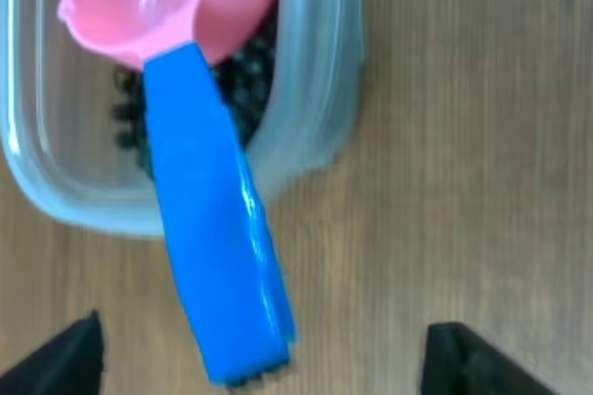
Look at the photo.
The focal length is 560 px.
**does the blue handle fall within 1.2in of gripper tips**
yes

